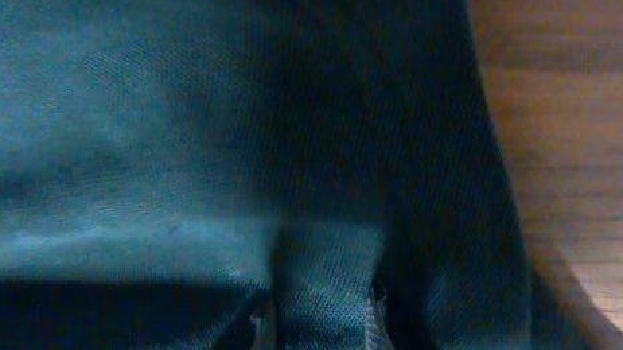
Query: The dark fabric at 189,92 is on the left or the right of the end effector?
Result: Left.
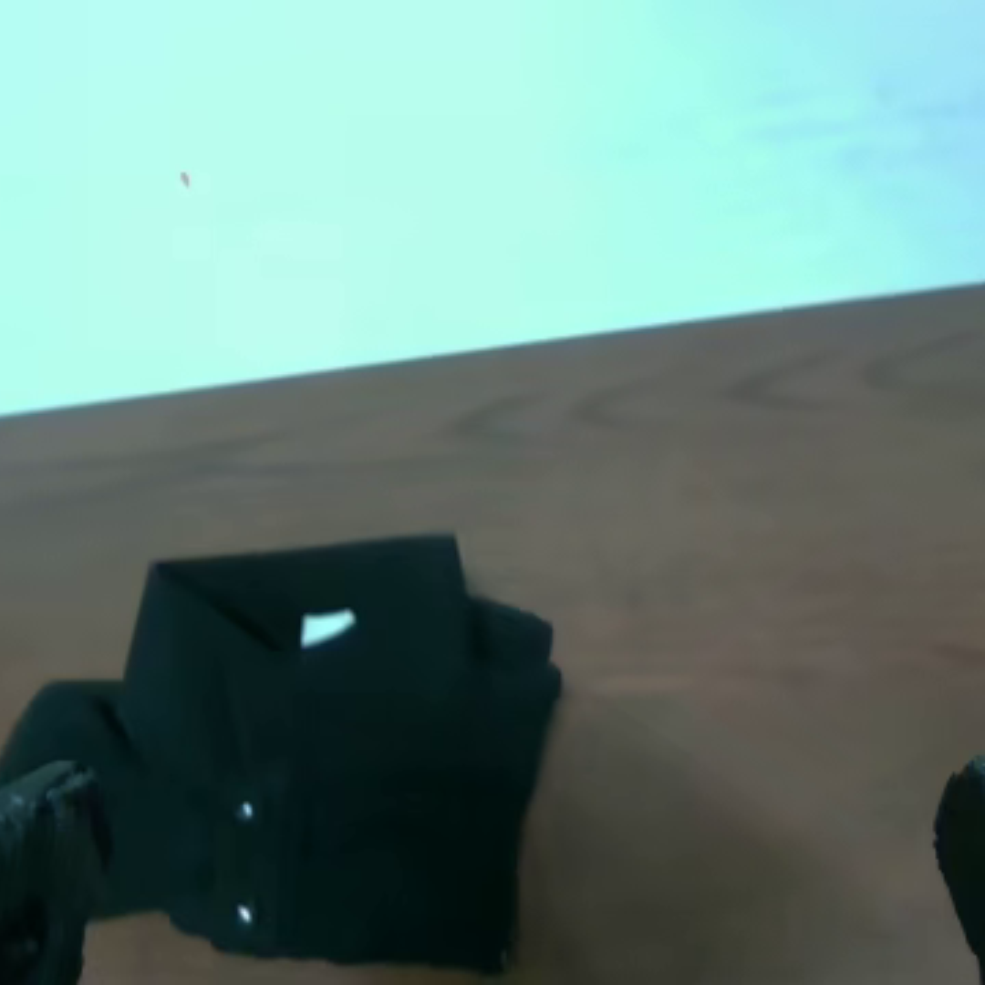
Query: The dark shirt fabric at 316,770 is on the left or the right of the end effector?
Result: Left.
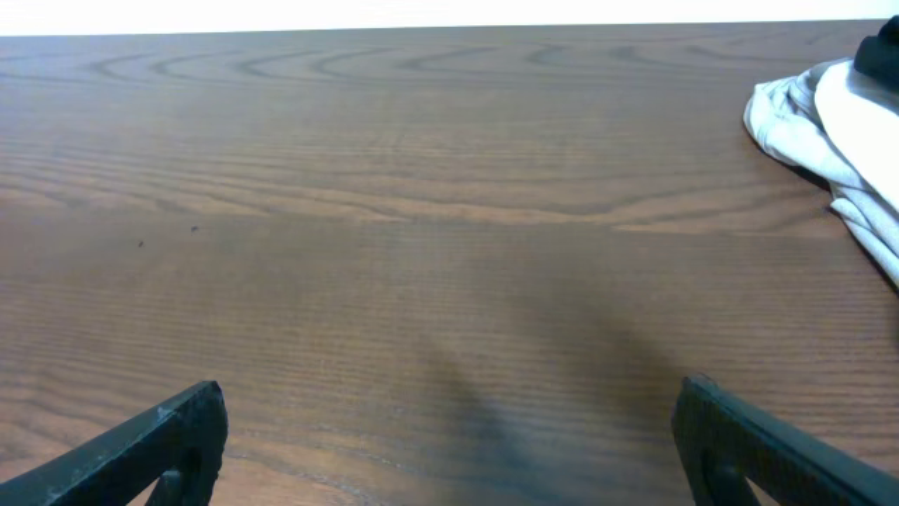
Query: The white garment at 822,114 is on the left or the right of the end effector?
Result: Right.
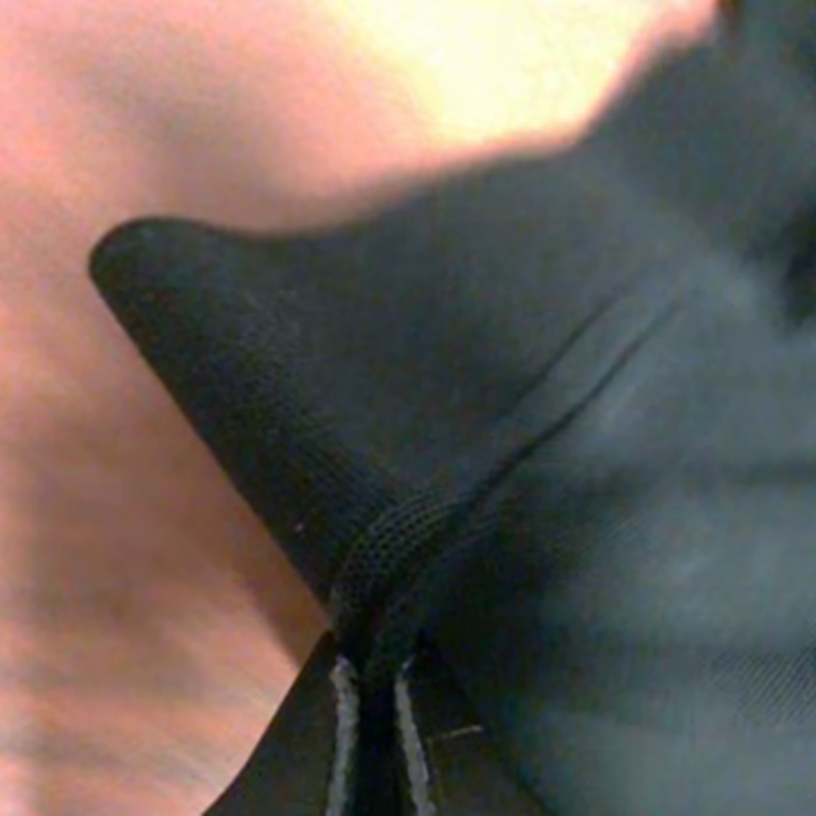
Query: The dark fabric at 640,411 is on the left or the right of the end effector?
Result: Right.
